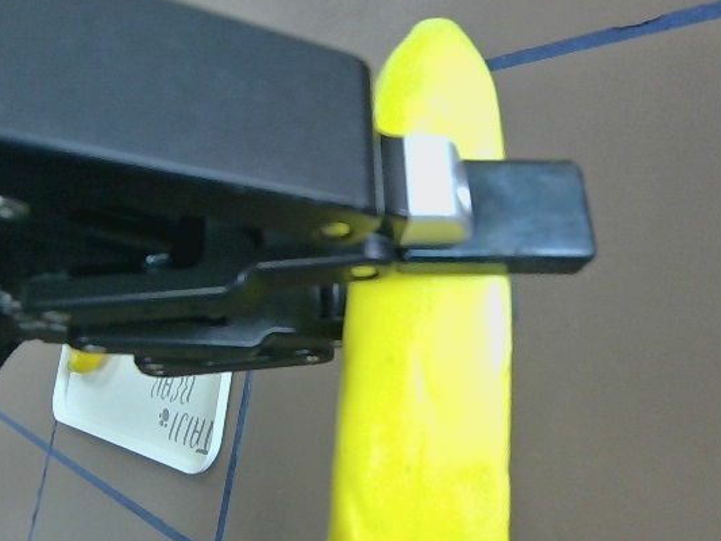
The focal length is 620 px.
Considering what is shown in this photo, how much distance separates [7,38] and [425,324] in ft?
0.250

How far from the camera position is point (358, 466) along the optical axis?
0.356 feet

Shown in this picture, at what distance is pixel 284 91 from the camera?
0.089 meters

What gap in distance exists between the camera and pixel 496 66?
420 mm

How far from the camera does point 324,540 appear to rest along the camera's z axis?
1.439 feet

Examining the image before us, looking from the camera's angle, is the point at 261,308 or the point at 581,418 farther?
the point at 581,418

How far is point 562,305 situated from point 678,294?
6.0 cm

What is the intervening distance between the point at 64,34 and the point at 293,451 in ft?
1.435

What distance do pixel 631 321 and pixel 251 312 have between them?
0.246 meters

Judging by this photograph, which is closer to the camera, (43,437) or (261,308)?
(261,308)

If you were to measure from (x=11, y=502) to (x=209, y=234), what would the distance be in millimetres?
933

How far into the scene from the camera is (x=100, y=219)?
97mm

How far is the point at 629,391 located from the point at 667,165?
0.119m

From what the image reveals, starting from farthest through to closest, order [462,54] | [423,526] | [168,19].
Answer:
[462,54], [423,526], [168,19]

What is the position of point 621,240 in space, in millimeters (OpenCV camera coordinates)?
(139, -16, 337)

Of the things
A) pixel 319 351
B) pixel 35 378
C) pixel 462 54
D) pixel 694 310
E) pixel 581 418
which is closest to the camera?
pixel 462 54

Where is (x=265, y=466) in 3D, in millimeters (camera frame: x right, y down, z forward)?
(-76, 157, 499)

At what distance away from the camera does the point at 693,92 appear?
1.075ft

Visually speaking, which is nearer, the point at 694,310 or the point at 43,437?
the point at 694,310

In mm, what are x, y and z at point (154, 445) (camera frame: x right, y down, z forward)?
(-206, 175, 617)

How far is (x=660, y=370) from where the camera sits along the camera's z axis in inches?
12.22

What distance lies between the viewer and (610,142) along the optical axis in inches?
13.89

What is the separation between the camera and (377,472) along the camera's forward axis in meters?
0.107
